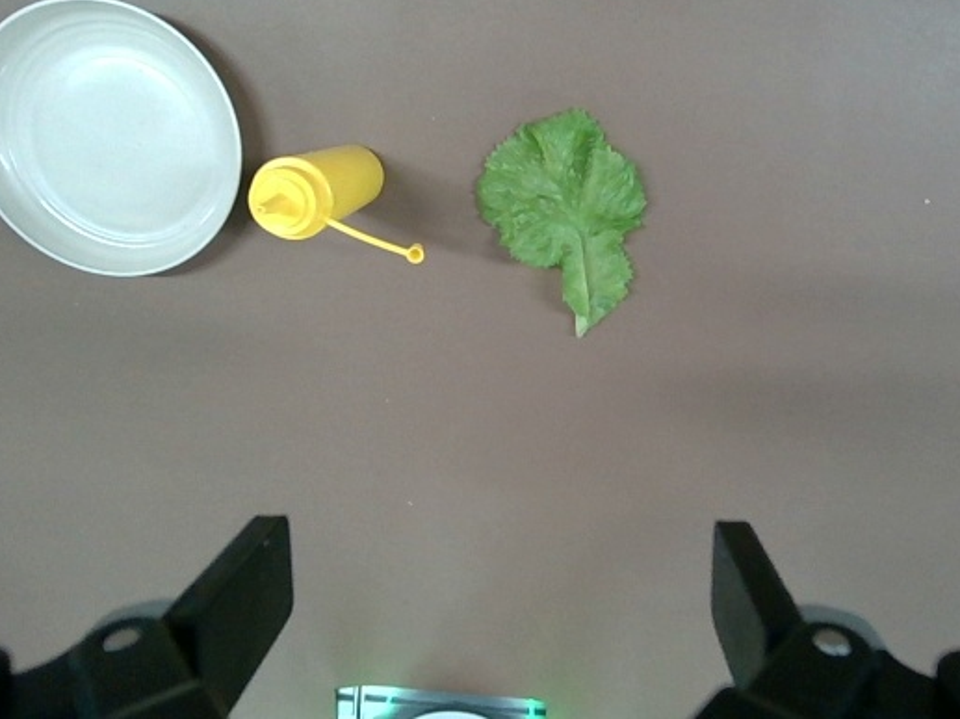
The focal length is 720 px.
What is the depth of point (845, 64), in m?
0.524
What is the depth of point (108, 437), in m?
0.598
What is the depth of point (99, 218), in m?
0.545
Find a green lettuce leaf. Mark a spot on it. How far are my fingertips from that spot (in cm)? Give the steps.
Where the fingertips would meet: pixel (508, 537), depth ≈ 16.4 cm
Green lettuce leaf: pixel (561, 197), depth ≈ 53.1 cm
Ahead = object depth − fingertip depth = 53.1 − 16.4 = 36.7 cm
Right of the fingertips ≈ 1.5 cm
Down from the fingertips ≈ -11.7 cm
Total distance = √(ahead² + right² + down²) = √(36.7² + 1.5² + (-11.7)²) = 38.5 cm
